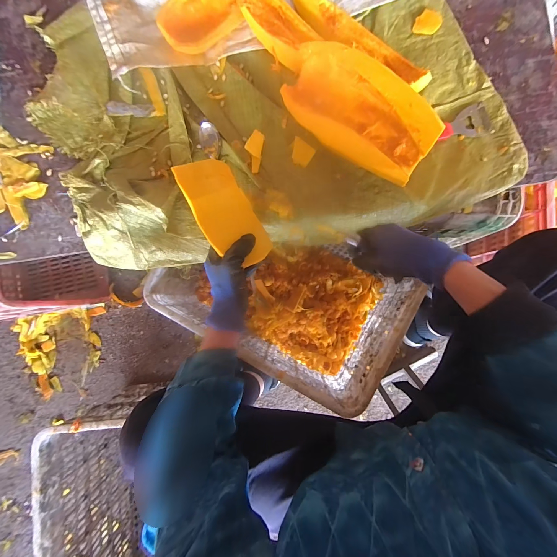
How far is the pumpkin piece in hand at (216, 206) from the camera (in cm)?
40.4
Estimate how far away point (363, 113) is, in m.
0.40
